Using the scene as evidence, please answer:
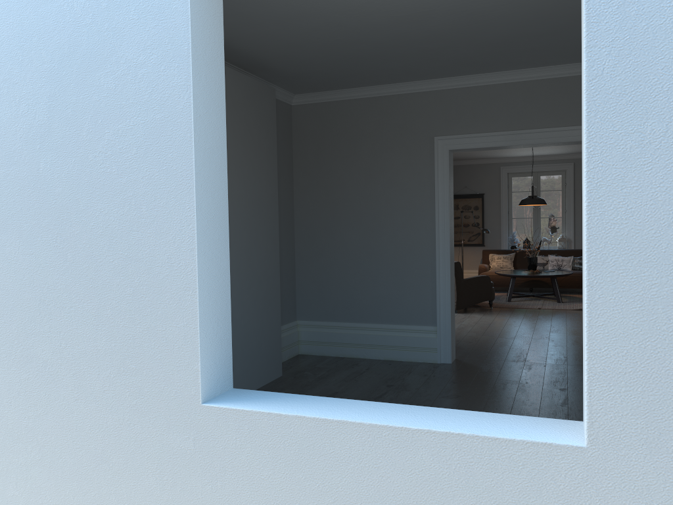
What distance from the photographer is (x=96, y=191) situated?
6.78 ft

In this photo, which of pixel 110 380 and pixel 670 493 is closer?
pixel 670 493

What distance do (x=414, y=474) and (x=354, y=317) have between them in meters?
4.35

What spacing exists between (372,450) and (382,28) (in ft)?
10.5

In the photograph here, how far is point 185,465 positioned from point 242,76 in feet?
11.4

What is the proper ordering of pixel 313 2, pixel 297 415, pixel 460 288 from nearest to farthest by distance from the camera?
pixel 297 415 → pixel 313 2 → pixel 460 288

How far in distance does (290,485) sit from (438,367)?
3.86m

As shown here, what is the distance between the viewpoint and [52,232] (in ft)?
7.05

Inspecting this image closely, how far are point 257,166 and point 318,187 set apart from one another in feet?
4.21

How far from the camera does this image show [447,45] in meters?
4.52

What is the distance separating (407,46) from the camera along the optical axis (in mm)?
4523

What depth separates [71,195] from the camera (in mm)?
2109

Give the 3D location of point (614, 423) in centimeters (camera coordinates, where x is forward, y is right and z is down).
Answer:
(148, 71, 45)

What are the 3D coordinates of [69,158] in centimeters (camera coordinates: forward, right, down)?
(211, -96, -33)

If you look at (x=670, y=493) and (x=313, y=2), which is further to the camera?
(x=313, y=2)

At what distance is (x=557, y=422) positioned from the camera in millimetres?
1694

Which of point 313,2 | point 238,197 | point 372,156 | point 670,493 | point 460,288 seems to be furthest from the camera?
point 460,288

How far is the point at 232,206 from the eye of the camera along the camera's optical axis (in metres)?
4.55

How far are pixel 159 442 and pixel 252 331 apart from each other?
2.83 meters

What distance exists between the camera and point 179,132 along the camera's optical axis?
193cm

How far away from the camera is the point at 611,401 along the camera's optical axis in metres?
1.49

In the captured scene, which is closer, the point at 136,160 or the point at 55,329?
the point at 136,160

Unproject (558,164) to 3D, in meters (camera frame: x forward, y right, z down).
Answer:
(11.94, 4.54, -1.73)
